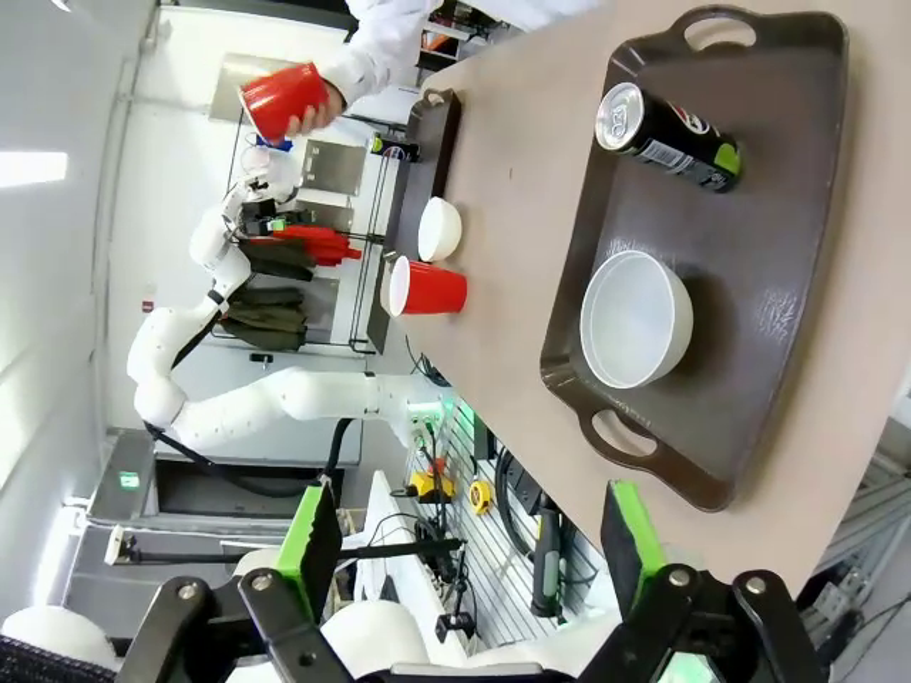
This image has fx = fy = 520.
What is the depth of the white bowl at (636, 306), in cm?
43.5
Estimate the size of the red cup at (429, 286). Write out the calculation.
Physical size: about 12.7 cm
Edges: (390, 286), (466, 286)
Size in pixels = 466 - 390 = 76 px
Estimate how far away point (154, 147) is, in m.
3.64
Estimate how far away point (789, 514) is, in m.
0.30
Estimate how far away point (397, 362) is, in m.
4.38
